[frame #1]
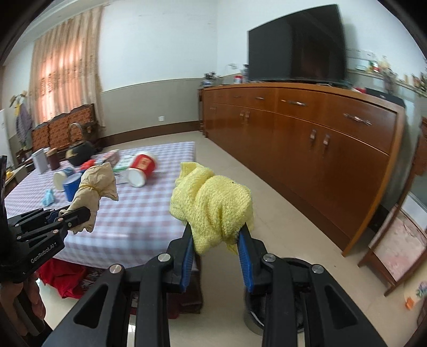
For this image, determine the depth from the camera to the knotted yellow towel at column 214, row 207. It's roughly 0.11 m from the lens.
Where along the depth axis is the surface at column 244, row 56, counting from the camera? Close to 1.64 m.
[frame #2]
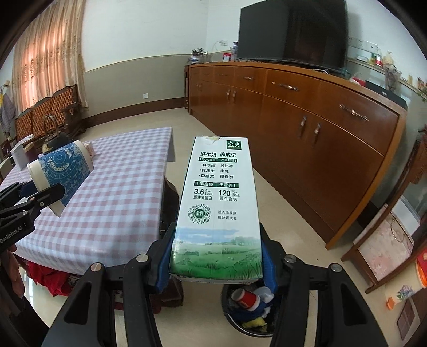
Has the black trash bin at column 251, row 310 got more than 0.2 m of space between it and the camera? yes
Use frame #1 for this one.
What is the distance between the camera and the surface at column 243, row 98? About 1.25 m from the camera.
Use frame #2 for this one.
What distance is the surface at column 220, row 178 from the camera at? The camera is 0.12 m from the surface at column 220, row 178.
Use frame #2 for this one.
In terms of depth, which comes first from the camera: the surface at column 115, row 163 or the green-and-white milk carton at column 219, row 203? The green-and-white milk carton at column 219, row 203 is in front.
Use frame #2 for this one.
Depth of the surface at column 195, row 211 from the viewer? 0.10 m or so.
